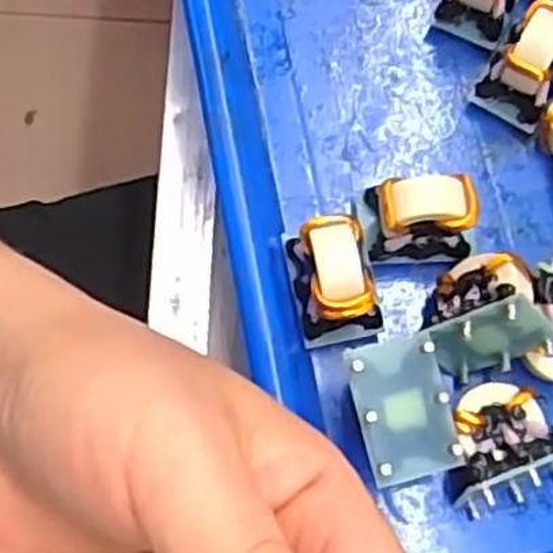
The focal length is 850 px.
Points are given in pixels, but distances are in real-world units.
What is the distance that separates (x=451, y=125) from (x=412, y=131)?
1.5cm

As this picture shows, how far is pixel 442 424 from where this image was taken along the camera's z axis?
242mm

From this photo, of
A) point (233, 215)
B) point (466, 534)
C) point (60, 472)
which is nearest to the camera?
point (60, 472)

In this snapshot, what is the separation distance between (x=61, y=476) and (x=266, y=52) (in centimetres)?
20.1

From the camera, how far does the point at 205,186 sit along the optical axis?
30.0 cm

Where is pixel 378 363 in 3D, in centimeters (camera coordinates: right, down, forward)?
(2.9, 2.5, 24.3)

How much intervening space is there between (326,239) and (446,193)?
0.040 m

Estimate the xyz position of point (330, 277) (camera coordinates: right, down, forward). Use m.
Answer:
(0.016, 0.000, 0.253)

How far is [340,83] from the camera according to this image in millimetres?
309

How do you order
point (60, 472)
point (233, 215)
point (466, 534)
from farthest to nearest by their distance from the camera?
point (233, 215) > point (466, 534) > point (60, 472)

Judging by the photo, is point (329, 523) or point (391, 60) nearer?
point (329, 523)

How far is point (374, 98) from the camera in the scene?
1.005 feet

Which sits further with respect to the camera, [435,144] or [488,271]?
[435,144]

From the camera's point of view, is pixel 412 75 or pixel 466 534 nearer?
pixel 466 534

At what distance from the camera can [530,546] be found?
0.837ft

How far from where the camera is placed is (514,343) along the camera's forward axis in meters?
0.255

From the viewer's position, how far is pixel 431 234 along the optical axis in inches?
10.75

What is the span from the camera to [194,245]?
29.7 centimetres

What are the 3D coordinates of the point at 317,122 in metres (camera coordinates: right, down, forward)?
(0.015, -0.055, 0.302)

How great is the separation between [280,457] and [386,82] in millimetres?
181

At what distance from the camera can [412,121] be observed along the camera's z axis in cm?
30.3

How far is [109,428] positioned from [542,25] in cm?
20.4
